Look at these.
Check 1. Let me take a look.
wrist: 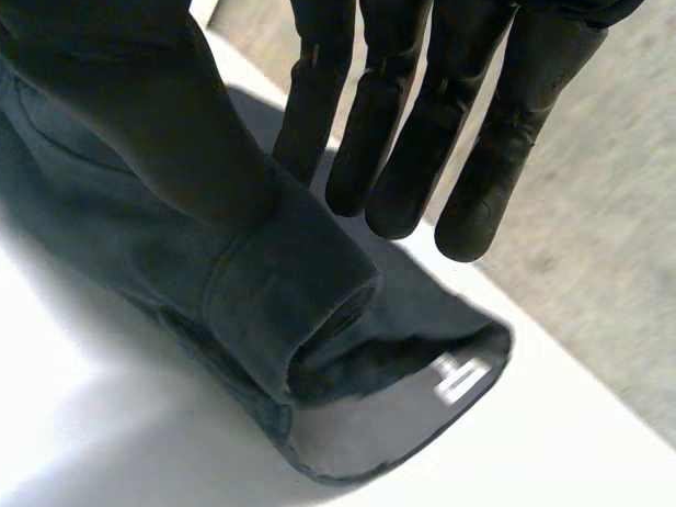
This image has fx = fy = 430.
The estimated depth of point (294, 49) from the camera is 784 mm.
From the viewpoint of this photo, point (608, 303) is 579 mm away.
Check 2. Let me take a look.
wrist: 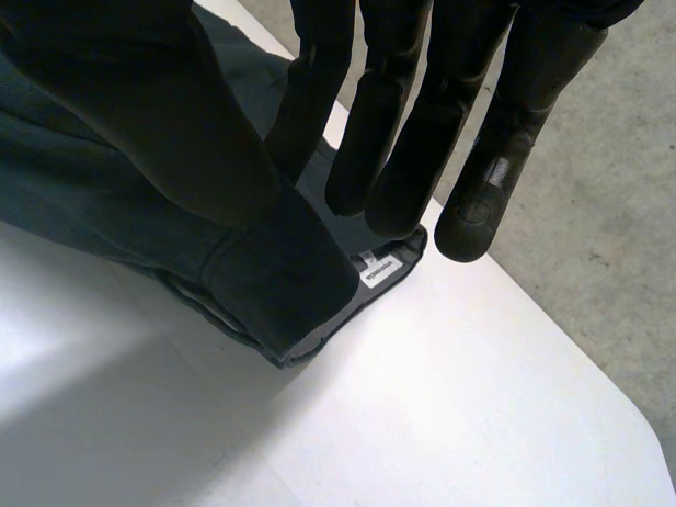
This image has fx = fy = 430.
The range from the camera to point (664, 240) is 571 mm.
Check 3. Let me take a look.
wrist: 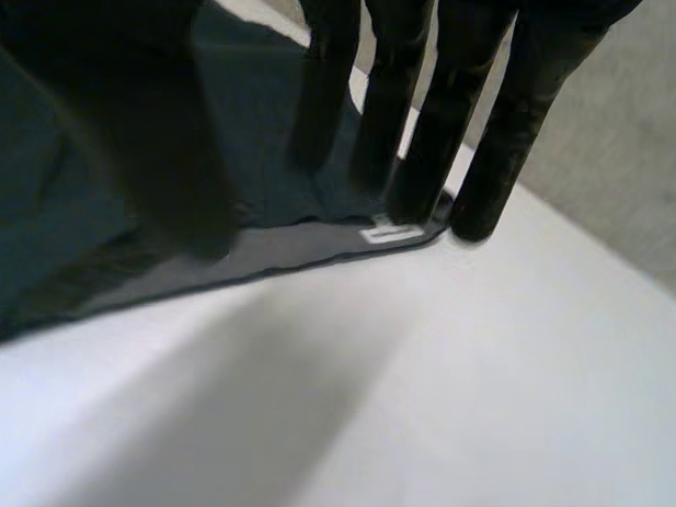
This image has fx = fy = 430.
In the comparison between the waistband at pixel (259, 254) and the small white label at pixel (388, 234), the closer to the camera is the waistband.
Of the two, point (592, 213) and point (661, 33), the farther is point (592, 213).
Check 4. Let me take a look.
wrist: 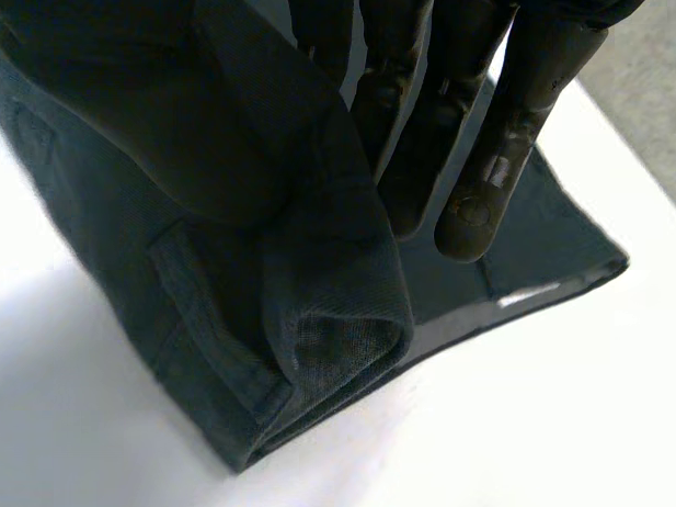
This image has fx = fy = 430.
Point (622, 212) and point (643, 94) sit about 194 mm from each other.
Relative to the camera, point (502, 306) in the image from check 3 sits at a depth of 430 mm.
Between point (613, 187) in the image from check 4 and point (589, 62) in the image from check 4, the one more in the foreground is point (613, 187) in the image from check 4.
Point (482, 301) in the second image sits 552 mm from the camera.
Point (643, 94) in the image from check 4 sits 561 mm from the camera.
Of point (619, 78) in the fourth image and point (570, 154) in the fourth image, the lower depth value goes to point (570, 154) in the fourth image.
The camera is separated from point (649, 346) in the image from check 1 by 561 mm.
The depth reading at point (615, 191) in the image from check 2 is 581 mm.
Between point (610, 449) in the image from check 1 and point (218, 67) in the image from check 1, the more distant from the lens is point (218, 67) in the image from check 1.
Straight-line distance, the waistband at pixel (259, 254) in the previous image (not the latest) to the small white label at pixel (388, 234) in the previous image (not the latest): 138 mm.
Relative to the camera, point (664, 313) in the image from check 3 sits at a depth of 583 mm.
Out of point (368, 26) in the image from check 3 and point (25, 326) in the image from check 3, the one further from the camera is point (368, 26) in the image from check 3.
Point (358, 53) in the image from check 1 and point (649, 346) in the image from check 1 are 605 mm apart.
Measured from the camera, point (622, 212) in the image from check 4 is 485 mm away.
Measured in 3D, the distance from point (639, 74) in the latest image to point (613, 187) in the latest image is 179 mm.
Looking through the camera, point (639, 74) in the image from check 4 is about 557 mm away.
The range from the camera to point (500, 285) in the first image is 646 mm.
